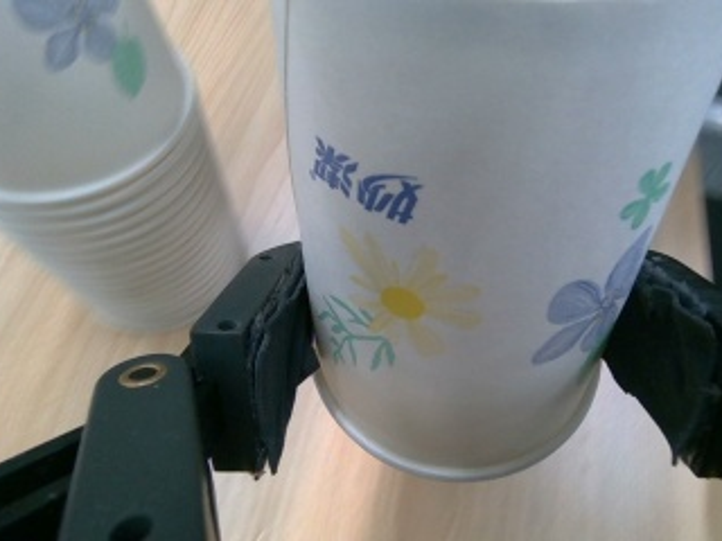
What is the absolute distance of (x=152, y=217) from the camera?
15.7 centimetres

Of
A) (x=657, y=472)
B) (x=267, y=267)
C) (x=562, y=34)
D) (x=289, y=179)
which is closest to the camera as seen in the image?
(x=562, y=34)

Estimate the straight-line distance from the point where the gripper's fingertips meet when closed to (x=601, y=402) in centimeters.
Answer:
14.1

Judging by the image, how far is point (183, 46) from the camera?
11.74 inches

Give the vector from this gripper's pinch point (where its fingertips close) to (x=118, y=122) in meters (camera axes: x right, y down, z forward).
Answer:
(-0.081, -0.039, 0.019)

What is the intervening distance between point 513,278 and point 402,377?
2.7 cm

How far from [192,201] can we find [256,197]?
0.084 m

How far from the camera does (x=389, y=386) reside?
82 mm

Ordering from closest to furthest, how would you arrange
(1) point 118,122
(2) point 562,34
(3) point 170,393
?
(2) point 562,34, (3) point 170,393, (1) point 118,122

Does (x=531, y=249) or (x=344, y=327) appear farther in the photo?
(x=344, y=327)

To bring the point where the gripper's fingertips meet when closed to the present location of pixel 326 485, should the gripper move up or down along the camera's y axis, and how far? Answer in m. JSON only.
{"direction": "down", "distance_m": 0.081}

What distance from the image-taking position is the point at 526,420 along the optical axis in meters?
0.084

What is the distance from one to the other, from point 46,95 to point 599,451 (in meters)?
0.221

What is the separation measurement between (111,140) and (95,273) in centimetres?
5.7

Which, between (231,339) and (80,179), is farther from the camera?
(80,179)

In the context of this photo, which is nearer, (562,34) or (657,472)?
(562,34)

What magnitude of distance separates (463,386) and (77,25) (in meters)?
0.109

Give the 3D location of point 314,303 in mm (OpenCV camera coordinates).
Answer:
(-8, 6, 85)

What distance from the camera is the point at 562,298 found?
0.213ft

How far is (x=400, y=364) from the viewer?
0.077 m

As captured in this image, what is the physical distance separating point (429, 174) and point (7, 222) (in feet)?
0.454

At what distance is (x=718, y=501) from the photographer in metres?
0.189

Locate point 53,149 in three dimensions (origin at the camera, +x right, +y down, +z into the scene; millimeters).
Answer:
(-73, -29, 124)

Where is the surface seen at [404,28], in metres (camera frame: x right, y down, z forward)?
(0.004, -0.023, 0.047)

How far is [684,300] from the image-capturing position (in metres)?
0.071

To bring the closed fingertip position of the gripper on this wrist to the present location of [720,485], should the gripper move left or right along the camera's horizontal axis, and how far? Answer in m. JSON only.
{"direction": "right", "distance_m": 0.131}

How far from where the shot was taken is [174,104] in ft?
0.470
